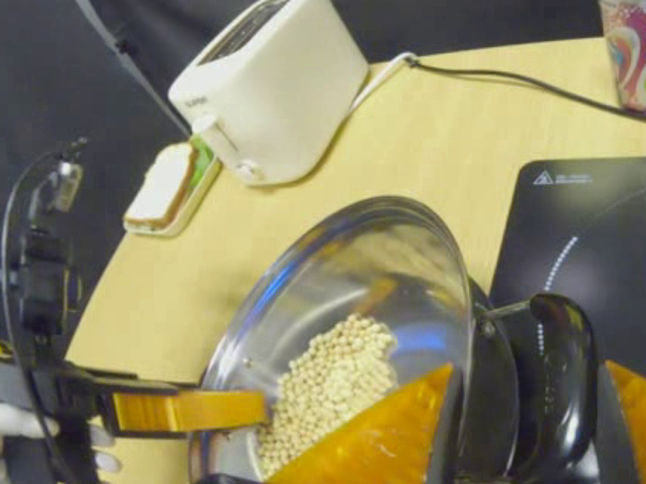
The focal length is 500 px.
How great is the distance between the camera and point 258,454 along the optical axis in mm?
286

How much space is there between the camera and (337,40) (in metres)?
0.572

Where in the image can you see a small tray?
[191, 201]

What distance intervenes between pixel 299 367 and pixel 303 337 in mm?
23

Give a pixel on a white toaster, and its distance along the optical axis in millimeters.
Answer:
(268, 81), 485 millimeters

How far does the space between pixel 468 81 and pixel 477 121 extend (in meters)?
0.088

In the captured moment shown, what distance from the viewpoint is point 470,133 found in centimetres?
46.2

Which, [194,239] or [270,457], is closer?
[270,457]

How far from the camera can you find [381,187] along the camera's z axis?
482 mm

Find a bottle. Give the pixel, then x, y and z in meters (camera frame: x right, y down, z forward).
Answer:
(637, 19), at (0.225, -0.195, 0.277)

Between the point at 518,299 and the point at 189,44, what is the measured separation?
2.844 feet

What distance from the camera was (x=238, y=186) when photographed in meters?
0.632

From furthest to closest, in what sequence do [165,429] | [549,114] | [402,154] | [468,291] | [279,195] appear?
[279,195] → [402,154] → [549,114] → [165,429] → [468,291]

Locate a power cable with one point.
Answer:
(534, 84)

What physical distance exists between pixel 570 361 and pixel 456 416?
40 millimetres

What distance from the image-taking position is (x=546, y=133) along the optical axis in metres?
0.408

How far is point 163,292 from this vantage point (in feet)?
1.939

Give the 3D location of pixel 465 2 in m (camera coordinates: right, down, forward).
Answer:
(0.175, -0.381, 0.591)

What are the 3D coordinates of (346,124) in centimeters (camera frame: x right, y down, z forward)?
(2.5, -16.2, 59.2)

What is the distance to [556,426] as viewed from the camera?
11.7cm

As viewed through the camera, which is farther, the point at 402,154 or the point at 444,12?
the point at 444,12

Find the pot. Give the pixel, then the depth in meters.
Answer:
(354, 268), 0.296 meters
